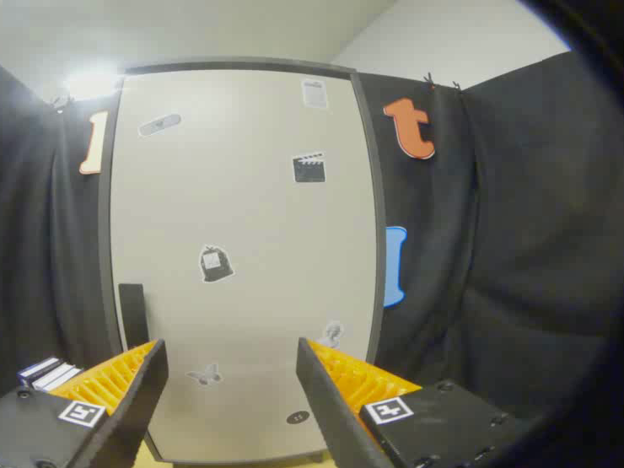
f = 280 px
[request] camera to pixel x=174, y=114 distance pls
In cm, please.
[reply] 29.5 centimetres
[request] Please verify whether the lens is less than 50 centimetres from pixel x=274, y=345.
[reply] yes
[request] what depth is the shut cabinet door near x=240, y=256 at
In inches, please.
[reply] 12.4 inches
